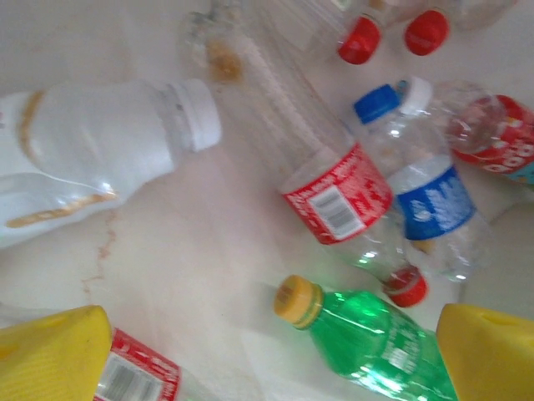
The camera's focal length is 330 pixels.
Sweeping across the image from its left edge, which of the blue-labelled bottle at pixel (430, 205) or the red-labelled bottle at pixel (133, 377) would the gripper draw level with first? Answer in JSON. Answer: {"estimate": "the red-labelled bottle"}
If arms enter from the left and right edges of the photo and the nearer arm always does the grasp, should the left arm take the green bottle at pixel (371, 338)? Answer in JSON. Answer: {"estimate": "no"}
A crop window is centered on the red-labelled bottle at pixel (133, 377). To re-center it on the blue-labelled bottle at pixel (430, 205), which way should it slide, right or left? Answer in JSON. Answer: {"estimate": "right"}
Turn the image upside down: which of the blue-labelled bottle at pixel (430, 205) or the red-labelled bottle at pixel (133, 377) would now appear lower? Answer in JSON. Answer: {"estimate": "the blue-labelled bottle"}
